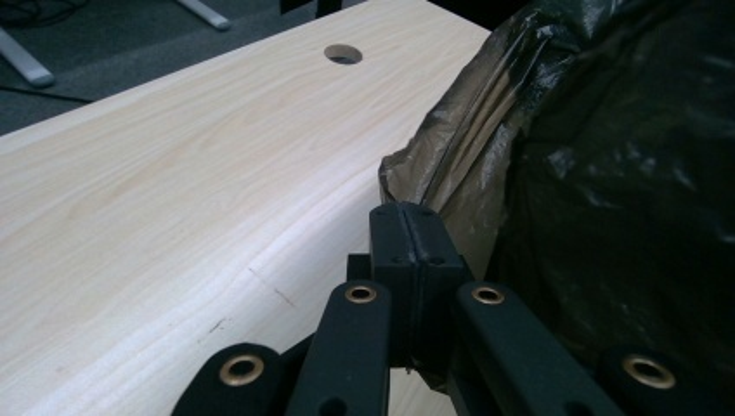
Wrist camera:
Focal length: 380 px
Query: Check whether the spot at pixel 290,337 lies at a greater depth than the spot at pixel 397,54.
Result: No.
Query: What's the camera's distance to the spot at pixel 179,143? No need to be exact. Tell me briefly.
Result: Looks like 338 mm.
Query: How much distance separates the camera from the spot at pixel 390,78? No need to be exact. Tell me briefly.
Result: Approximately 459 mm.
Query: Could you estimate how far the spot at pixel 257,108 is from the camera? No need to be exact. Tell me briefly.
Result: I'd estimate 385 mm.
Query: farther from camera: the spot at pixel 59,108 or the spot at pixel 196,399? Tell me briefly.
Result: The farther one is the spot at pixel 59,108.
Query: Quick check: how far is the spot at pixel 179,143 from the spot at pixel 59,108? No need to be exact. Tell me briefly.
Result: roughly 1259 mm
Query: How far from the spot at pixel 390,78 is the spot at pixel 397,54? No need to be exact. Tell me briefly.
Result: About 63 mm apart.
